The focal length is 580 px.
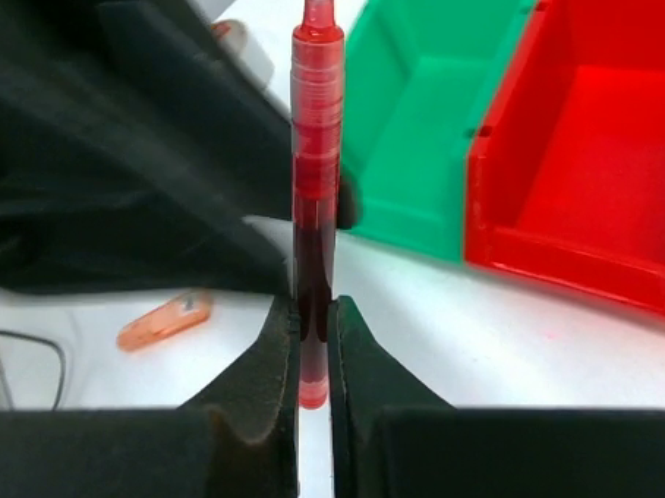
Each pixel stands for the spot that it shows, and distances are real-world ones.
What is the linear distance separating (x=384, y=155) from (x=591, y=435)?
39.9 centimetres

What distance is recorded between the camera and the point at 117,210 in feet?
0.426

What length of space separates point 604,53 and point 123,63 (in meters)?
0.323

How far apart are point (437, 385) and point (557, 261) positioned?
9.8 cm

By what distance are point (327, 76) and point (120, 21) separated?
0.063 meters

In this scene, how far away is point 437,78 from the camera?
1.436 ft

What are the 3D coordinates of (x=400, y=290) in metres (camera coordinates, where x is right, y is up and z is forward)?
(0.043, -0.026, 0.371)

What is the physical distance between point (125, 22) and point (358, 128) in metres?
0.287

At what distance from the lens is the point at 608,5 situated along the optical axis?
1.070 feet

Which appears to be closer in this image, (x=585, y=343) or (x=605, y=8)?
(x=585, y=343)

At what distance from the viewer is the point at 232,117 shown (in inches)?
5.40

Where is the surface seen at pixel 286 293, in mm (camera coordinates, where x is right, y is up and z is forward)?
(-10, -10, 131)

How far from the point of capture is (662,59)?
342 millimetres

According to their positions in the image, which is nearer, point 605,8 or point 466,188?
point 466,188

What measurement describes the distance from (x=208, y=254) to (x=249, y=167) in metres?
0.027

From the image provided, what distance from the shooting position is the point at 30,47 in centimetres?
11.1

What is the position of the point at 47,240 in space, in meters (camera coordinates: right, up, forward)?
(-0.072, 0.002, 0.144)

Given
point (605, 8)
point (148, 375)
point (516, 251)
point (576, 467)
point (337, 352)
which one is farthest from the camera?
point (148, 375)

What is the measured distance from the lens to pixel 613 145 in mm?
347

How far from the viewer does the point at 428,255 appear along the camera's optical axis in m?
0.374

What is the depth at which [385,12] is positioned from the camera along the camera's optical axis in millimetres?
399

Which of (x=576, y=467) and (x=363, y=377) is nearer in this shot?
(x=576, y=467)

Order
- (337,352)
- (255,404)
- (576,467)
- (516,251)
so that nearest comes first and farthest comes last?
(576,467) → (255,404) → (337,352) → (516,251)
